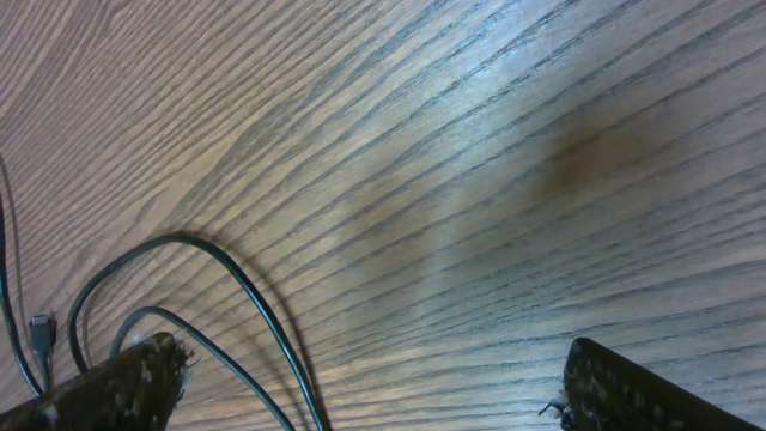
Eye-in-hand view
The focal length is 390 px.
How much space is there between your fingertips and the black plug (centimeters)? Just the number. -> 30.4
